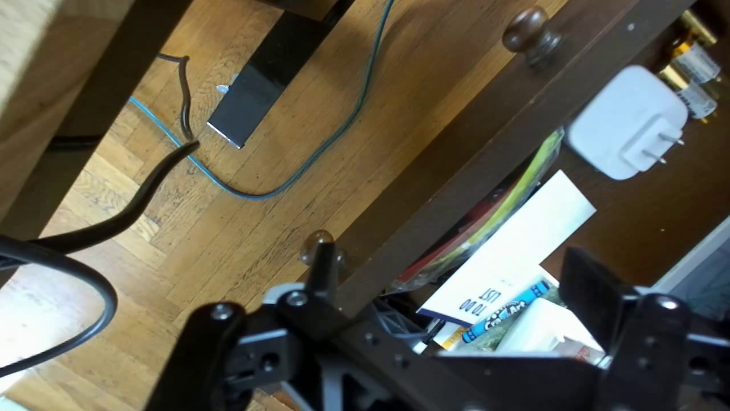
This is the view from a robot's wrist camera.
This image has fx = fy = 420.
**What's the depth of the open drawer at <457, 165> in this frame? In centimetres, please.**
22.5 cm

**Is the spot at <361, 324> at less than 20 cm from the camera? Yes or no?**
Yes

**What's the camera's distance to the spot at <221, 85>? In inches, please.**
32.3 in

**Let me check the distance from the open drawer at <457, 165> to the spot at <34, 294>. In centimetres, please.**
120.8 cm

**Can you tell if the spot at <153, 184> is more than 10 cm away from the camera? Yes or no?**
Yes

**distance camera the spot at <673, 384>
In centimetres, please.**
7.8 cm

